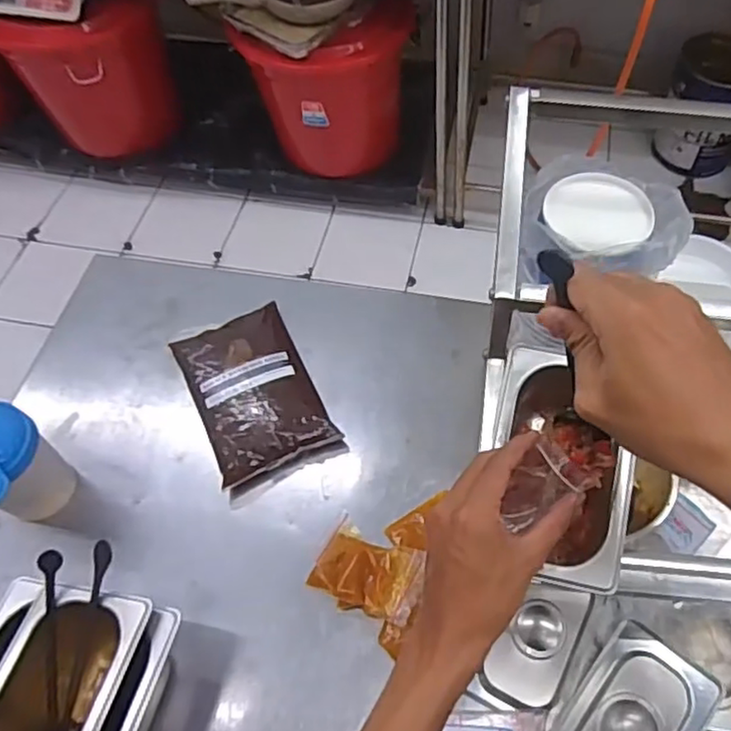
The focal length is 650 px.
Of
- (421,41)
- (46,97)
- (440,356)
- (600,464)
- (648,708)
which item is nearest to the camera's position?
(600,464)

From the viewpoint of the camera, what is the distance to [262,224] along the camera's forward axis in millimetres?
2120

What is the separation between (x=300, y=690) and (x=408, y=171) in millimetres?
1651

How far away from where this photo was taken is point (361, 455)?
2.548 ft

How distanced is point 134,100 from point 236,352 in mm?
1476

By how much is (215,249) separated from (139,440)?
4.476 feet

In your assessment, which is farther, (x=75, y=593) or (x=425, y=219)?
(x=425, y=219)

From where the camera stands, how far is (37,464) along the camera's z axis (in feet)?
2.58

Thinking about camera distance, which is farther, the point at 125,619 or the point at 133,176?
the point at 133,176

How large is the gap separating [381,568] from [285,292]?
0.41m

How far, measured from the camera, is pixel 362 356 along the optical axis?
2.799 feet

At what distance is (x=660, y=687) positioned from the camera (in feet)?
1.92

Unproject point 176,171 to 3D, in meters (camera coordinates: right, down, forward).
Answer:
(-0.572, -0.606, 2.134)

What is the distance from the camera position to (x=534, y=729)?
23.03 inches

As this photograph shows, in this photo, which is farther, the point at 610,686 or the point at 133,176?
the point at 133,176

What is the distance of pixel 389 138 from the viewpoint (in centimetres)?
197.3

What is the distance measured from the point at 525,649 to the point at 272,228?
1.70 m

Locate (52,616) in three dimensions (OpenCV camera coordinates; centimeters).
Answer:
(-27.0, 22.3, 61.7)

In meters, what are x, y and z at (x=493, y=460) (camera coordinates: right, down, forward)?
(0.088, 0.064, 0.425)

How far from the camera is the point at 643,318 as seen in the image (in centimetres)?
28.7

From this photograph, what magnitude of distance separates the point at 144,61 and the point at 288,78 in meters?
0.48

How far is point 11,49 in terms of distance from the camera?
72.08 inches

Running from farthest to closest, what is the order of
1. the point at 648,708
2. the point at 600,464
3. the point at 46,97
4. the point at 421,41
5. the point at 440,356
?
the point at 421,41, the point at 46,97, the point at 440,356, the point at 648,708, the point at 600,464
